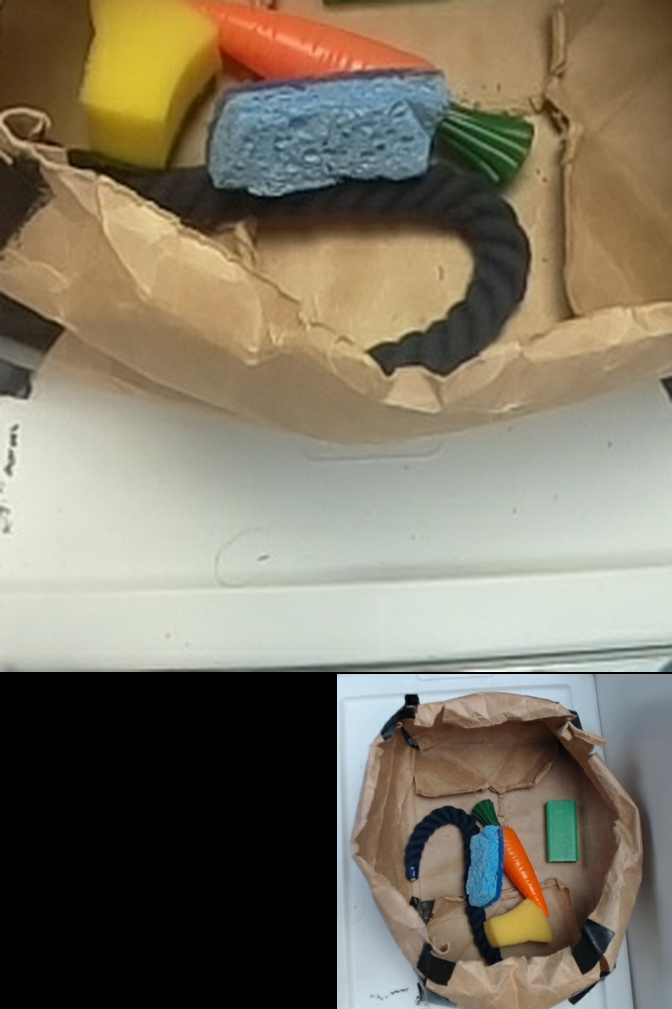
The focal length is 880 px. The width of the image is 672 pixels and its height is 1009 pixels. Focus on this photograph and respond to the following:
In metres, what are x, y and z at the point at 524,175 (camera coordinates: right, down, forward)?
(0.065, -0.055, 0.310)

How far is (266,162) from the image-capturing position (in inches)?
10.39

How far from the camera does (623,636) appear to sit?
0.284m

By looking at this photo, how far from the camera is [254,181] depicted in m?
0.267

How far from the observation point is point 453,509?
289mm

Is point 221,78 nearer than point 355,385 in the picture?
No

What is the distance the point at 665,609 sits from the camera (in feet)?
0.936

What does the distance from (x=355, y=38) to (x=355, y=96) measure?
0.041m

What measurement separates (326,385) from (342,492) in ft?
0.421

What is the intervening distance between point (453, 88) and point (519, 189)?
0.043 metres

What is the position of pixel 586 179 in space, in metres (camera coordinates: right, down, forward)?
(0.085, -0.053, 0.306)

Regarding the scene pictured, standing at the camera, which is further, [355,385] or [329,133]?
[329,133]

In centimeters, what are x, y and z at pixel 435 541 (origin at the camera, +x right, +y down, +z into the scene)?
(3.3, 6.8, 28.7)

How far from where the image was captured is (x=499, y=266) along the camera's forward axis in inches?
11.79

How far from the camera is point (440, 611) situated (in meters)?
0.283

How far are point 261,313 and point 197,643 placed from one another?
0.509ft

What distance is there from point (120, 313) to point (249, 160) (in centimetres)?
9.9

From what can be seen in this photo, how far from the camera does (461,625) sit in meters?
0.282

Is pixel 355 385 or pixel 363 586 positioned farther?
pixel 363 586

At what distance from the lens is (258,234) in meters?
0.301

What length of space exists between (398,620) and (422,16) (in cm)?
21.0
